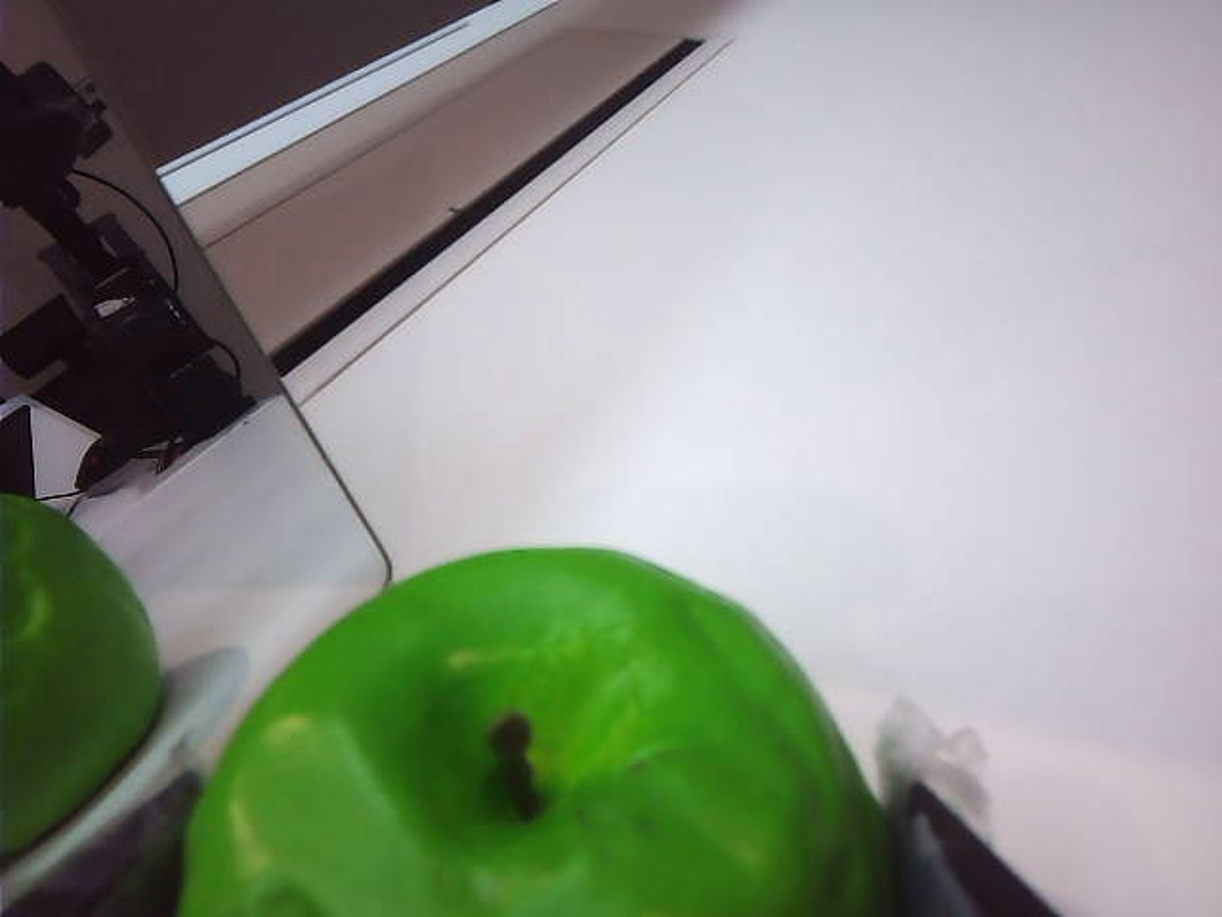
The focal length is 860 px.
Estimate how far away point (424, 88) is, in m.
0.491
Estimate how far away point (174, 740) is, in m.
0.159
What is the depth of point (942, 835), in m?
0.086
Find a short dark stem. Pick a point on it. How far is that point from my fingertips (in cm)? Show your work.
Where the fingertips would meet: pixel (542, 808), depth ≈ 9.5 cm
Short dark stem: pixel (510, 734), depth ≈ 9.6 cm
Ahead = object depth − fingertip depth = 9.6 − 9.5 = 0.1 cm
Right of the fingertips ≈ -0.4 cm
Down from the fingertips ≈ -0.7 cm
Straight-line distance = √(ahead² + right² + down²) = √(0.1² + (-0.4)² + (-0.7)²) = 0.8 cm
